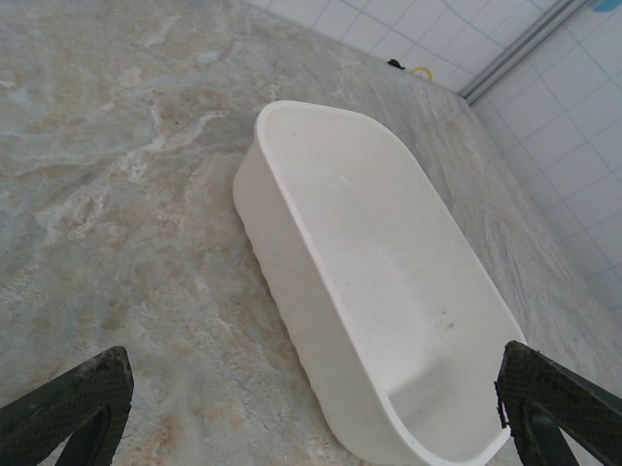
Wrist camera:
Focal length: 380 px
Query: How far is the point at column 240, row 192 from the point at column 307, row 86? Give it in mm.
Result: 226 mm.
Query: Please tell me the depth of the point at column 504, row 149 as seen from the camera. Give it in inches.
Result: 31.7 in.
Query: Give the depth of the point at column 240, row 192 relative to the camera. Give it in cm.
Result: 25.7 cm.
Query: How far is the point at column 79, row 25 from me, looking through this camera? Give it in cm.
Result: 28.0 cm.
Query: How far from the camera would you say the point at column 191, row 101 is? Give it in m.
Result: 0.307 m.
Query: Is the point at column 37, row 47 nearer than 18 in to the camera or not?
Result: Yes.
